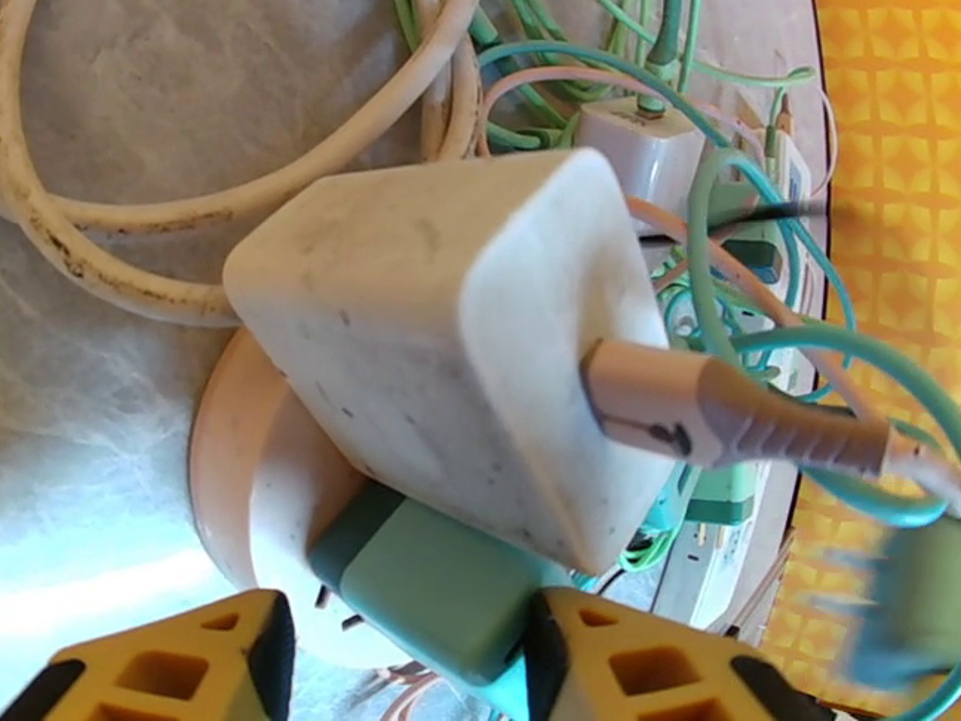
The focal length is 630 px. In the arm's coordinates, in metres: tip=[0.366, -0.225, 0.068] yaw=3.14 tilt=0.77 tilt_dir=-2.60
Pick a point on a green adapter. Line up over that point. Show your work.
Green adapter: pixel (435, 582)
Going straight down, the gripper lands at: (409, 600)
Error right in the picture ~ 0.003 m
Error up in the picture ~ 0.003 m
Picture right, in the arm's axes = (cos(yaw), sin(yaw)) = (cos(3.14), sin(3.14)) = (-1.000, 0.002)
Picture up, in the arm's axes = (-sin(yaw), cos(yaw)) = (-0.002, -1.000)
Move = error right * picture right + error up * picture up = 0.003 * (-1.000, 0.002) + 0.003 * (-0.002, -1.000) = (-0.003, -0.003) m
New position = tip + move = (0.366, -0.225) + (-0.003, -0.003) = (0.363, -0.228) m
Distance to move = sqrt((-0.003)**2 + (-0.003)**2) = 0.004 m
Lined up before moving (within 0.02 m)? 0.004 < 0.02, so yes
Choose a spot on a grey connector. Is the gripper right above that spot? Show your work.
Grey connector: pixel (685, 405)
Going straight down, the gripper lands at: (409, 600)
Error right in the picture ~ 0.004 m
Error up in the picture ~ 0.040 m
Picture right, in the arm's axes = (cos(yaw), sin(yaw)) = (cos(3.14), sin(3.14)) = (-1.000, 0.002)
Picture up, in the arm's axes = (-sin(yaw), cos(yaw)) = (-0.002, -1.000)
Move = error right * picture right + error up * picture up = 0.004 * (-1.000, 0.002) + 0.040 * (-0.002, -1.000) = (-0.004, -0.040) m
New position = tip + move = (0.366, -0.225) + (-0.004, -0.040) = (0.362, -0.265) m
Distance to move = sqrt((-0.004)**2 + (-0.040)**2) = 0.040 m
Lined up (within 0.02 m)? 0.040 >= 0.02, so no
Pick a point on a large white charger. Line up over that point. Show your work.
Large white charger: pixel (435, 338)
Going straight down, the gripper lands at: (409, 600)
Error right in the picture ~ -0.016 m (measured parallel to the ground, though from here the point appears right of the landing spot)
Error up in the picture ~ 0.047 m
Picture right, in the arm's axes = (cos(yaw), sin(yaw)) = (cos(3.14), sin(3.14)) = (-1.000, 0.002)
Picture up, in the arm's axes = (-sin(yaw), cos(yaw)) = (-0.002, -1.000)
Move = error right * picture right + error up * picture up = -0.016 * (-1.000, 0.002) + 0.047 * (-0.002, -1.000) = (0.016, -0.047) m
New position = tip + move = (0.366, -0.225) + (0.016, -0.047) = (0.382, -0.272) m
Distance to move = sqrt(0.016**2 + (-0.047)**2) = 0.050 m
Lined up before moving (within 0.02 m)? 0.050 >= 0.02, so no
